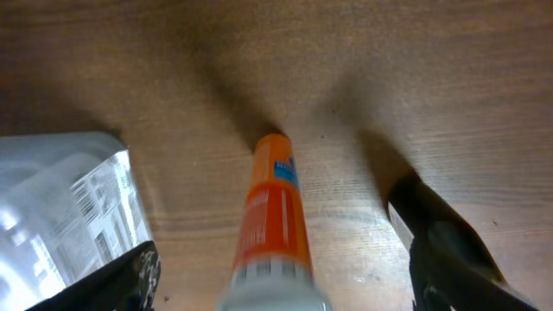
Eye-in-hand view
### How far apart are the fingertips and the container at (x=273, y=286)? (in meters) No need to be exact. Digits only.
0.02

